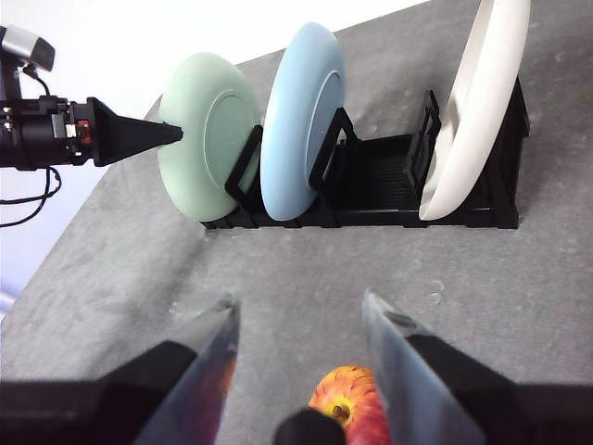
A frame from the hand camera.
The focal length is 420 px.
gripper pushed 15 cm where it points... still short of the green plate located at <208, 99>? Yes or no?
yes
Could you work out how far sideways the hand needs to shift to line up with the green plate located at <208, 99> (cm)?
10.3 cm left
Which would be closer to the fingertips, the apple located at <346, 396> or the blue plate located at <308, 90>?
the apple
From the gripper's perspective, how far above or below its aim is the green plate located at <208, 99> (cm)?
3.1 cm up
